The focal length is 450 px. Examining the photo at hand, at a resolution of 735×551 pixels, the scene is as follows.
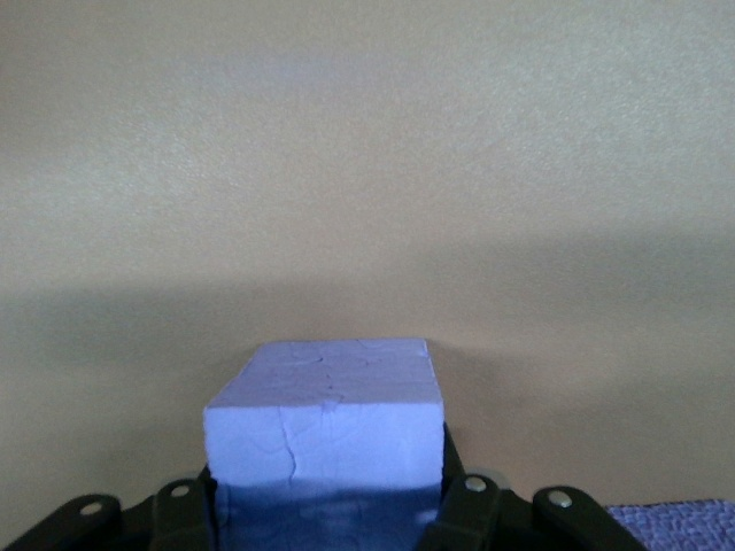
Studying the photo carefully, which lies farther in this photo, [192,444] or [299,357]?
[192,444]

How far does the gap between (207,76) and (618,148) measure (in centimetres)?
14.5

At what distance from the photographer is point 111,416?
0.175 meters

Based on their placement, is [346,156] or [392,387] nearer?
[392,387]

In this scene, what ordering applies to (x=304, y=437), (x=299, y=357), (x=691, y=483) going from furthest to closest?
(x=691, y=483), (x=299, y=357), (x=304, y=437)

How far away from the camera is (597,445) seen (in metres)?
0.168

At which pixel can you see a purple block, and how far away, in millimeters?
[326, 403], 113 millimeters

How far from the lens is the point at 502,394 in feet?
0.546

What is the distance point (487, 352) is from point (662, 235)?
0.242 ft

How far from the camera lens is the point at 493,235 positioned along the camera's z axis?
15.7cm

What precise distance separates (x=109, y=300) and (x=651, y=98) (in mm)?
207

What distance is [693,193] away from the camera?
0.501 ft

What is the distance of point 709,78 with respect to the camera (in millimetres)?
147

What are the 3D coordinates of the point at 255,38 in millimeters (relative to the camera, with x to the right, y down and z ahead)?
(-39, -82, 152)

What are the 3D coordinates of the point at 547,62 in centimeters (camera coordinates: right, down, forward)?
(6.0, -7.2, 14.8)

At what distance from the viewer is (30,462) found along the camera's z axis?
0.180 m

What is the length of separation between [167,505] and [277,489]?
2.6 centimetres

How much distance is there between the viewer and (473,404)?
0.167 meters
